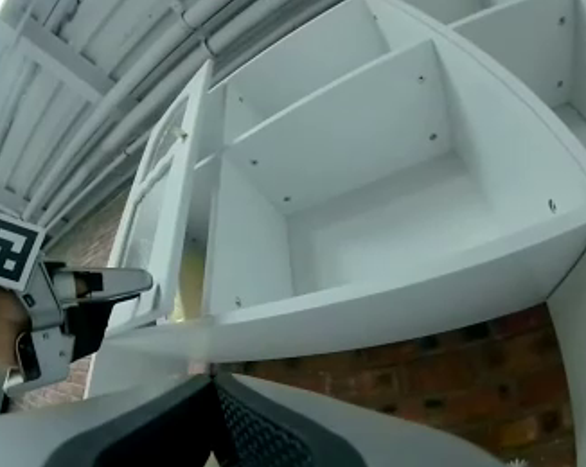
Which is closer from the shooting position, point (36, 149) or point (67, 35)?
point (67, 35)

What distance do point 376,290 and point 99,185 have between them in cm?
208.4

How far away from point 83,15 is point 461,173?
1.934 meters

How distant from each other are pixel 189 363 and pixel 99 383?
0.773 feet

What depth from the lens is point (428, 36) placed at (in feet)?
1.170

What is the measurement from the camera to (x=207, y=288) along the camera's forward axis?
32.1 cm

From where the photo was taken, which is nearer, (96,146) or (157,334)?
(157,334)

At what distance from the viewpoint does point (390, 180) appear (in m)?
0.571

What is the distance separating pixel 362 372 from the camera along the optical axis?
1.546 feet

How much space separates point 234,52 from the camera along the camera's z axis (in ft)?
3.739

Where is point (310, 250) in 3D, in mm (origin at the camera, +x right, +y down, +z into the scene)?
(37, 36, 588)

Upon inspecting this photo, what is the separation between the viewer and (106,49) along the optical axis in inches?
48.27

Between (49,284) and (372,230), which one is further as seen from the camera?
(372,230)

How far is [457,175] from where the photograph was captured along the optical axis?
49.3cm

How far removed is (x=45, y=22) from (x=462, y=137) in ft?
6.852

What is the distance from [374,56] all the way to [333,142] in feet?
1.130

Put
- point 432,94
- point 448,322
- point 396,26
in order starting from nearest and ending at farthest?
point 448,322 < point 432,94 < point 396,26

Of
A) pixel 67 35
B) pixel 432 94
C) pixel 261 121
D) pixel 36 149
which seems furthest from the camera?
pixel 36 149

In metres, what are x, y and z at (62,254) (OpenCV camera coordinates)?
(-1.935, 0.163, 1.757)

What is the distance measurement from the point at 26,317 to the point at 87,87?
1.729 meters

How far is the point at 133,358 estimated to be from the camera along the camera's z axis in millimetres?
449

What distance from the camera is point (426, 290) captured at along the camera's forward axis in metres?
0.249

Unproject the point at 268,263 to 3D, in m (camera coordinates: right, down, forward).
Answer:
(-0.043, 0.054, 0.492)
